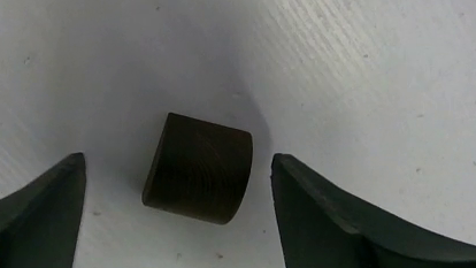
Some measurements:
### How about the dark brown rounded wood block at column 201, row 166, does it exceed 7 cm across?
no

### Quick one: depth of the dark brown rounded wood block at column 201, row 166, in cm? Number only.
14.1

